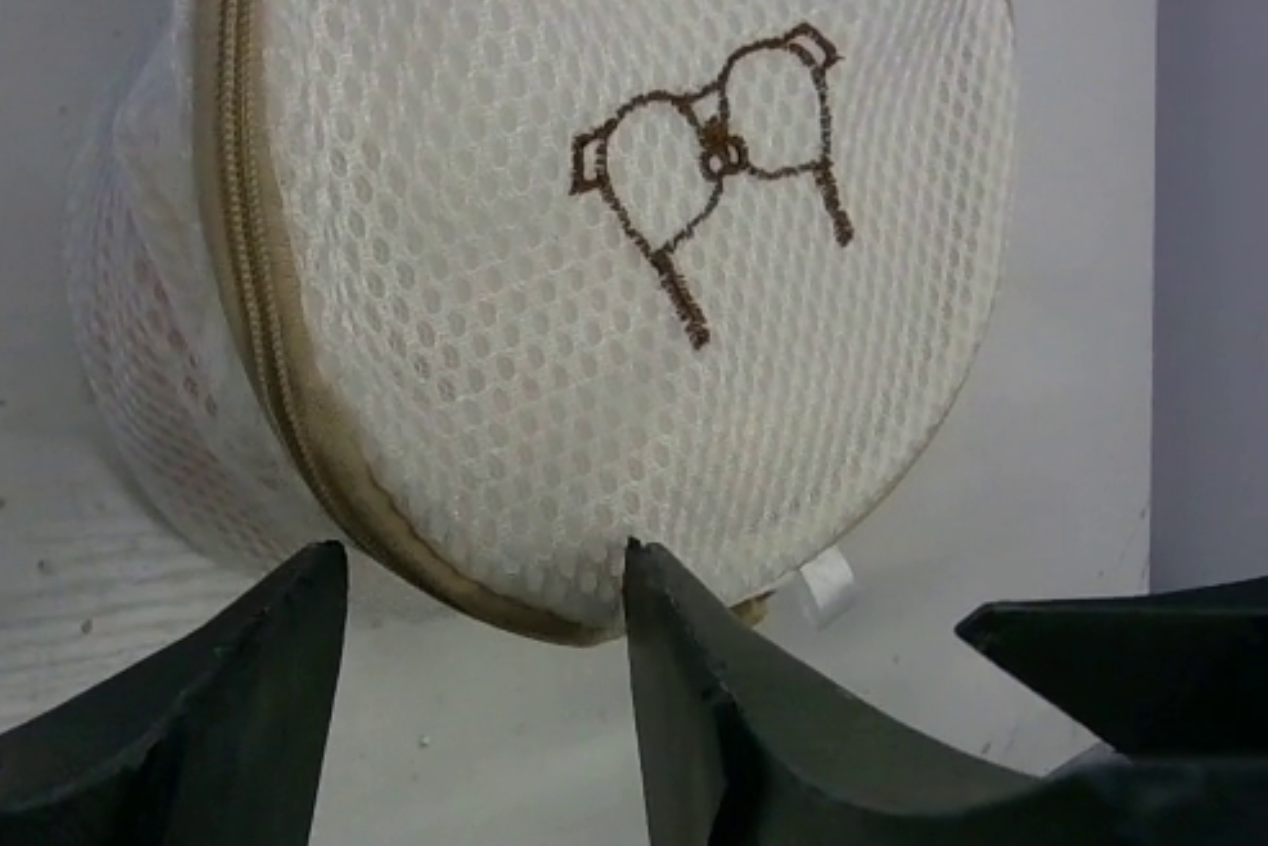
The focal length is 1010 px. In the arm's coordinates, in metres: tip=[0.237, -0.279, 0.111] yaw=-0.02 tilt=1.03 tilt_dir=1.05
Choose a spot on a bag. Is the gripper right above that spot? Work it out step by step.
Bag: at (541, 214)
Spot straight below the gripper: (498, 567)
Gap right in the picture ~ -0.003 m
Gap up in the picture ~ 0.050 m
Picture right, in the arm's axes = (cos(yaw), sin(yaw)) = (cos(-0.02), sin(-0.02)) = (1.000, -0.020)
Picture up, in the arm's axes = (-sin(yaw), cos(yaw)) = (0.020, 1.000)
Move = gap right * picture right + gap up * picture up = -0.003 * (1.000, -0.020) + 0.050 * (0.020, 1.000) = (-0.002, 0.050) m
New position = tip + move = (0.237, -0.279) + (-0.002, 0.050) = (0.235, -0.229) m
Distance to move = sqrt((-0.002)**2 + 0.050**2) = 0.050 m
Lined up (within 0.02 m)? 0.050 >= 0.02, so no
